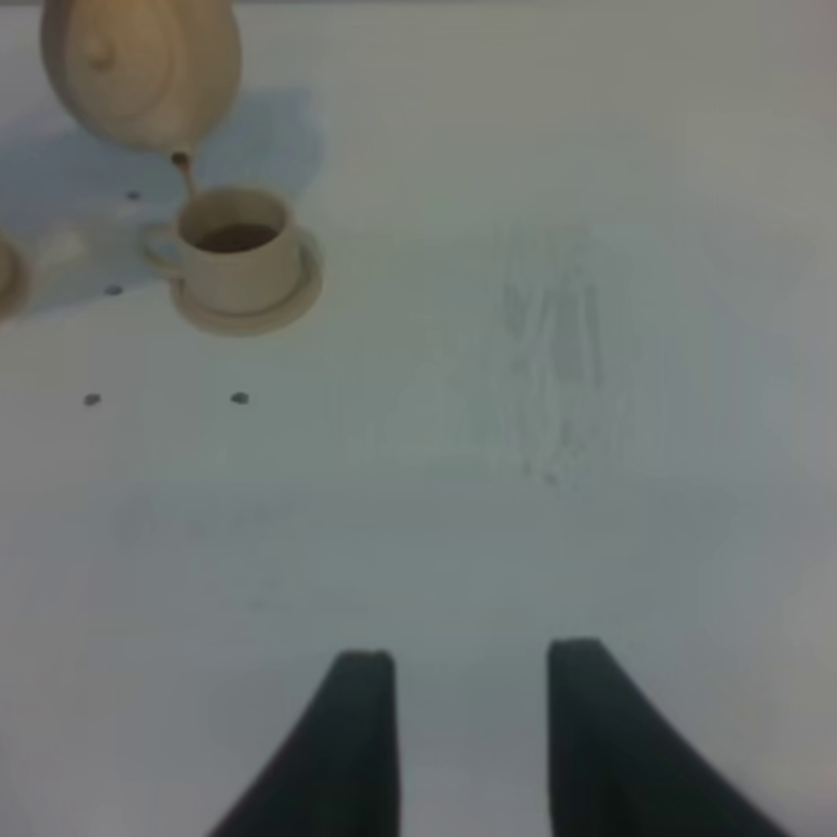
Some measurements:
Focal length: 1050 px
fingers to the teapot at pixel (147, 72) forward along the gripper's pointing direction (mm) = 352
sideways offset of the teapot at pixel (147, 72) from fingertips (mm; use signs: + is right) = -114
